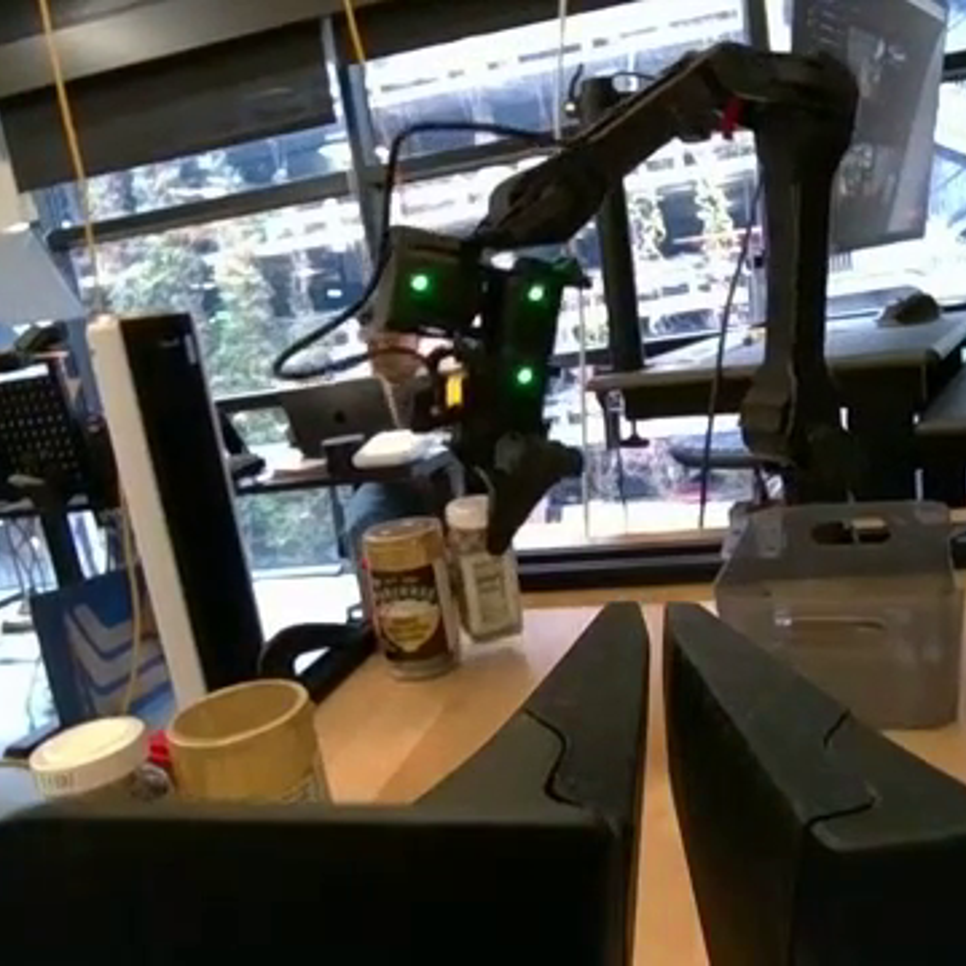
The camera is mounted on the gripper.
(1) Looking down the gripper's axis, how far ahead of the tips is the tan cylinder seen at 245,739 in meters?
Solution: approximately 0.19 meters
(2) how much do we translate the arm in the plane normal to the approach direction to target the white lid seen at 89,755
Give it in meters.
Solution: 0.20 meters left and 0.17 meters down
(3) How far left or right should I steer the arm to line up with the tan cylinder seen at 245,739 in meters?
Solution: 0.13 meters left
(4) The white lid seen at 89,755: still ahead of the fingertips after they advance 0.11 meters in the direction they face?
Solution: yes
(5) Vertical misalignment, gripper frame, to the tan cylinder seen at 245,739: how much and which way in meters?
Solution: 0.15 meters down
